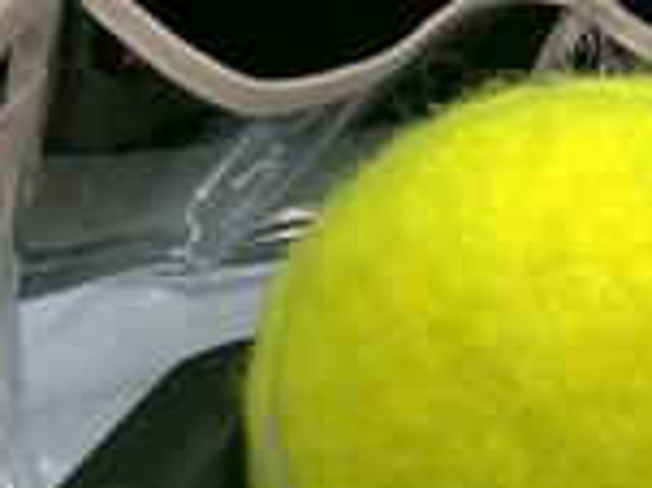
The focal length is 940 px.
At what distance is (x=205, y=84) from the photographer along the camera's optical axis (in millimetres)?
267

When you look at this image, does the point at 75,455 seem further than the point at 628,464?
Yes

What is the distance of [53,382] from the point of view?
423 millimetres

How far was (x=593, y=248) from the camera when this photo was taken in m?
0.062

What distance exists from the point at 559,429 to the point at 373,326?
0.61 inches

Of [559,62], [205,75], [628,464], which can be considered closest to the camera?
[628,464]

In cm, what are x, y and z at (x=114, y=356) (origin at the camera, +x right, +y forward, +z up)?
(-8.9, 43.1, -5.0)

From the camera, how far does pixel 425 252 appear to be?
0.221ft

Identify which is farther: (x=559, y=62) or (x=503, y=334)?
(x=559, y=62)

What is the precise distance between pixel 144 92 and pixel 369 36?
99.5 centimetres

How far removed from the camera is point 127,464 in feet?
0.250

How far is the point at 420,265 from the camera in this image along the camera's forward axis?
67mm

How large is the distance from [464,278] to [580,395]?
0.011 meters

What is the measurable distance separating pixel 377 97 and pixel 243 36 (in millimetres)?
947

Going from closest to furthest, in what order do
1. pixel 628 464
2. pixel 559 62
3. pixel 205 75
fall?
1. pixel 628 464
2. pixel 205 75
3. pixel 559 62

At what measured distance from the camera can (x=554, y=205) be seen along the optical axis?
6.5 cm

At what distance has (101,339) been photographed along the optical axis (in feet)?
1.435

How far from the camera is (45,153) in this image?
32.2 cm

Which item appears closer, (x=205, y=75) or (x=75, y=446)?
(x=205, y=75)

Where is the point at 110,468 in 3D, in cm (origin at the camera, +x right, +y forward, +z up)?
(-1.6, 7.5, -1.7)

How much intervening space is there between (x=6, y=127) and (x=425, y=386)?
24.2 centimetres

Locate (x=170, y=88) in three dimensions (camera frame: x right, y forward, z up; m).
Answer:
(-0.044, 0.301, 0.046)
